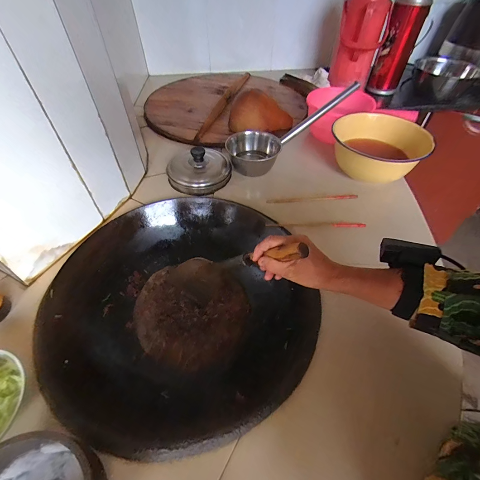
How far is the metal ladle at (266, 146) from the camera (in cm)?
74.7
